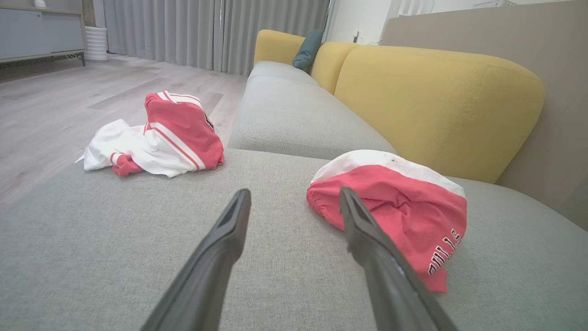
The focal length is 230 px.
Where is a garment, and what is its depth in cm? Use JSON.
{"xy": [415, 202], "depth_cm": 24.2}
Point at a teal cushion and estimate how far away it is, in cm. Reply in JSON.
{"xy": [303, 61], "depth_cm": 227.7}
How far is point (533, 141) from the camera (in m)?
0.655
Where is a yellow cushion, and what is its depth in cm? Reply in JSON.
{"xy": [450, 102], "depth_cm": 63.7}
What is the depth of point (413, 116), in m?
0.771
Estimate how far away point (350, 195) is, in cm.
9.9
